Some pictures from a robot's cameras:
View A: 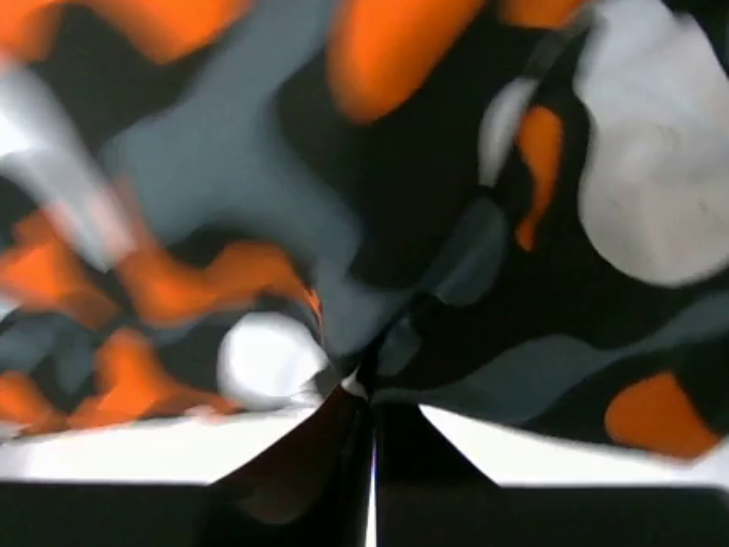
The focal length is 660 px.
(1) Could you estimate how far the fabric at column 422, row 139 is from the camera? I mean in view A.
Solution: The depth is 162 millimetres.
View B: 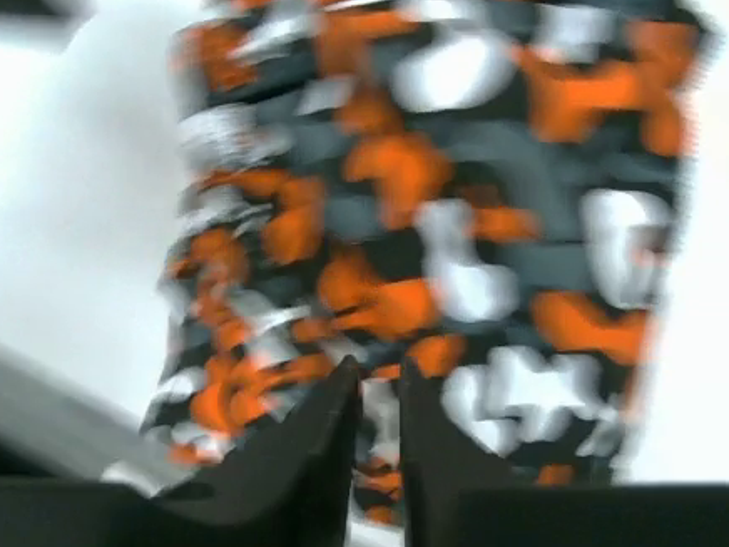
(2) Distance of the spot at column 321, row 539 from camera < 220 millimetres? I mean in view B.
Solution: Yes.
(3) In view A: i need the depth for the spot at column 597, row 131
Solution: It's roughly 161 millimetres from the lens.
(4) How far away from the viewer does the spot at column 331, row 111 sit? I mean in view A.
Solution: Its depth is about 161 millimetres.
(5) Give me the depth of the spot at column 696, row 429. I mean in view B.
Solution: I'd say 298 millimetres.
